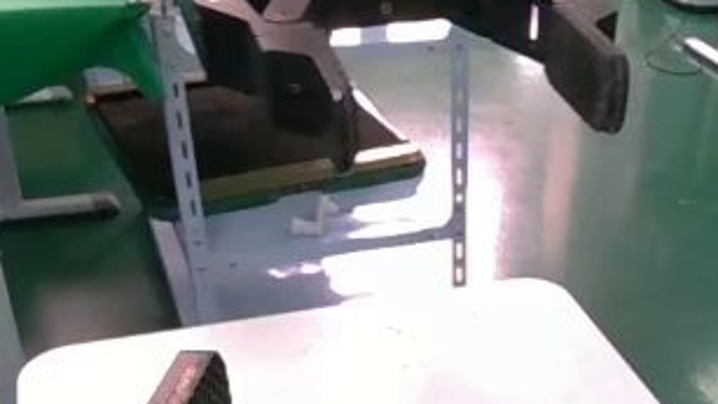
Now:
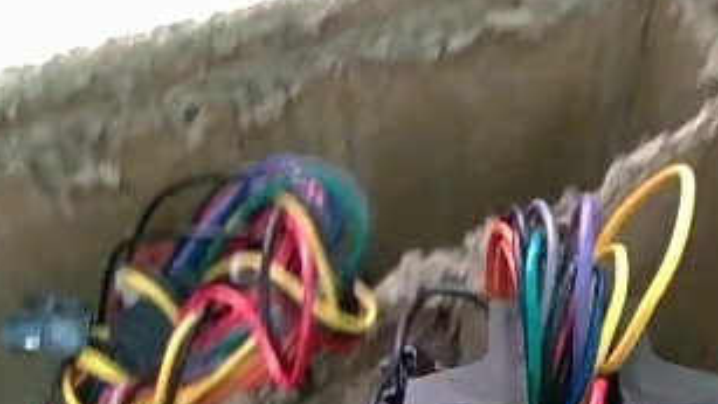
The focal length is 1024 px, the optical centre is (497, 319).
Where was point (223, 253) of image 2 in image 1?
out of view
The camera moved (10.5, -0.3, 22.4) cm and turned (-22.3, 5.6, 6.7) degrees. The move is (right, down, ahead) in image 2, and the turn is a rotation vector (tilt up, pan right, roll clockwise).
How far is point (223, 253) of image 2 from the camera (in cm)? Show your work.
In image 1: out of view, so can't triangulate
Depth ≈ 21.4 cm
